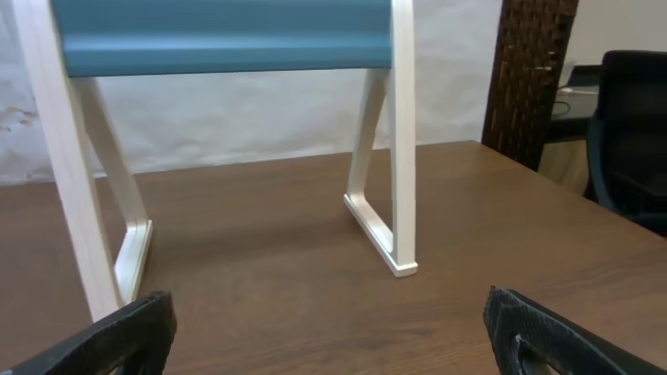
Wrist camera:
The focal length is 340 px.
| tool-frame up/down offset to the white-legged stand at column 56, row 98 | 16 mm up. |
| left/right shift for the white-legged stand at column 56, row 98 | 202 mm to the left. |
| depth reading for the white-legged stand at column 56, row 98 | 245 mm. |
